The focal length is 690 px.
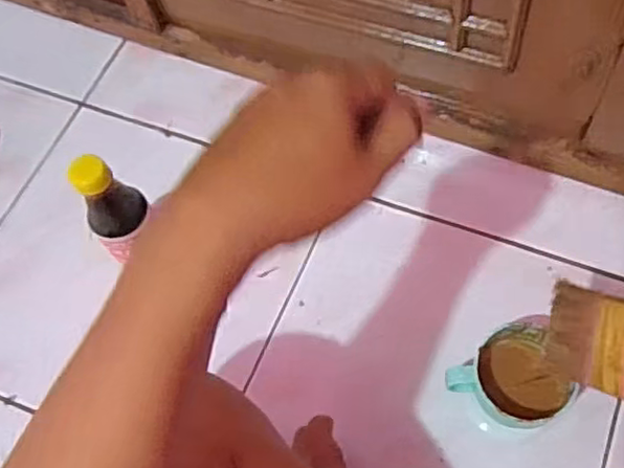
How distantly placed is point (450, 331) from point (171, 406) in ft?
1.221

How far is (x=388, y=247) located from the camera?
0.650 meters

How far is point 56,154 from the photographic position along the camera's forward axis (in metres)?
0.733

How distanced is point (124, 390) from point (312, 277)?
0.391m

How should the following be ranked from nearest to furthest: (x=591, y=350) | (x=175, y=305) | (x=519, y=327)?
(x=175, y=305) < (x=591, y=350) < (x=519, y=327)

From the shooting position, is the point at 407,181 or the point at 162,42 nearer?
the point at 407,181

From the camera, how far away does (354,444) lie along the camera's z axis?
557mm

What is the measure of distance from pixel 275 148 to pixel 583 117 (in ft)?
1.414

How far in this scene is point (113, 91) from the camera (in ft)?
2.548

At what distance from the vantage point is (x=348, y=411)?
1.869 feet

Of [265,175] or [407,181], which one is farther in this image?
[407,181]

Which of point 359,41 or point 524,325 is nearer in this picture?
point 524,325

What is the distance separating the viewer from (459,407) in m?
0.572

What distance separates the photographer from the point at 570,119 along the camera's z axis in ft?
2.067

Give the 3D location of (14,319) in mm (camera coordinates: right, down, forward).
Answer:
(-287, 84, 686)

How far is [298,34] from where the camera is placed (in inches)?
27.30

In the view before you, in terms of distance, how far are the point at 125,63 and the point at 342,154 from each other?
1.855 feet

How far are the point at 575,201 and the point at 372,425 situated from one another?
0.287 metres

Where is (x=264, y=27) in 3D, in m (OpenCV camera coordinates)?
(-0.046, -0.206, 0.700)

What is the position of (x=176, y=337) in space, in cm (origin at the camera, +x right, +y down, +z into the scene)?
(-5.2, 4.0, 27.0)

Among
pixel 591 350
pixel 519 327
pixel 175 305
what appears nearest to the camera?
pixel 175 305

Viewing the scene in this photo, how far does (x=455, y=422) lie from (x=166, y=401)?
1.170 ft

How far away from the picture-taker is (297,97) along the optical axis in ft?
1.006
